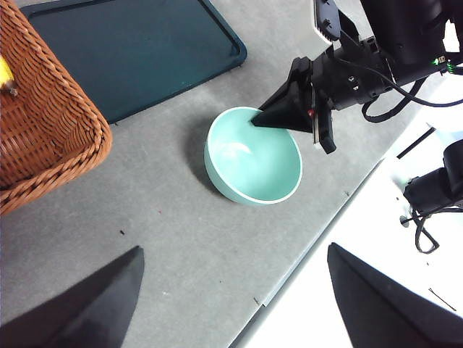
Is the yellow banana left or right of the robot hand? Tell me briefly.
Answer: Left.
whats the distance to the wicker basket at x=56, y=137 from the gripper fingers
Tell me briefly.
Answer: Around 26.7 centimeters to the wicker basket.
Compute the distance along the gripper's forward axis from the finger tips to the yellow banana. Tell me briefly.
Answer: Something like 19.2 centimeters.
